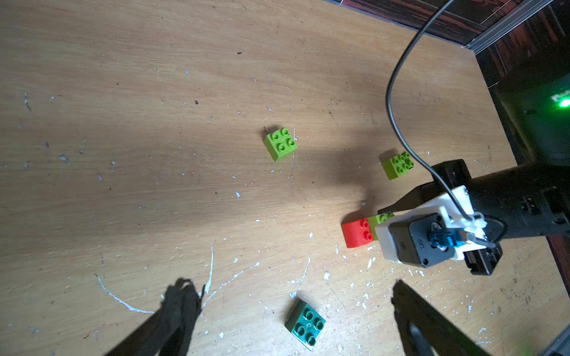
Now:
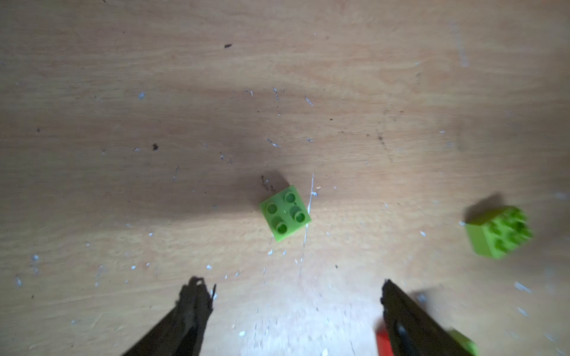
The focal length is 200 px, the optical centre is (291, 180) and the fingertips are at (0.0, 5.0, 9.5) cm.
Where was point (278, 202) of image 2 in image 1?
[278, 134]
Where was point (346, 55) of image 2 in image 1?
[306, 67]
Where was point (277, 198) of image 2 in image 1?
[277, 132]
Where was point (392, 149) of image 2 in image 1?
[337, 119]
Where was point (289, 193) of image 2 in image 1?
[284, 129]
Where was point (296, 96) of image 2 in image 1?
[281, 85]
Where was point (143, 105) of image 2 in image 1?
[188, 78]
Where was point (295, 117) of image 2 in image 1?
[281, 96]
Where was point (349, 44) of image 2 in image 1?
[308, 62]
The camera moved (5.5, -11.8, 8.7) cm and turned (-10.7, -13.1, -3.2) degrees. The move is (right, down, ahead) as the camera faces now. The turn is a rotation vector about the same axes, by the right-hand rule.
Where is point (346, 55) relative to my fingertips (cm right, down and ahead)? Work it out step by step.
In image 1: (306, 67)
Lens distortion: small, but non-square pixels can throw off triangulation
Depth by eye ≈ 19.6 cm
Right of the camera ≈ 5.3 cm
Down from the camera ≈ -11.5 cm
From the fingertips = (right, down, depth) - fingertips = (5.3, -11.5, 19.6) - (0.0, 5.0, 9.5) = (5.3, -16.5, 10.1) cm
Between the fingers? no
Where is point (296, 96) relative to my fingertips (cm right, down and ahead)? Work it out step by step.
In image 1: (281, 85)
Lens distortion: small, but non-square pixels can throw off triangulation
Depth by eye ≈ 18.5 cm
Right of the camera ≈ 0.5 cm
Down from the camera ≈ -7.2 cm
From the fingertips = (right, down, depth) - fingertips = (0.5, -7.2, 18.5) - (0.0, 5.0, 9.5) = (0.5, -12.2, 9.0) cm
Between the fingers? no
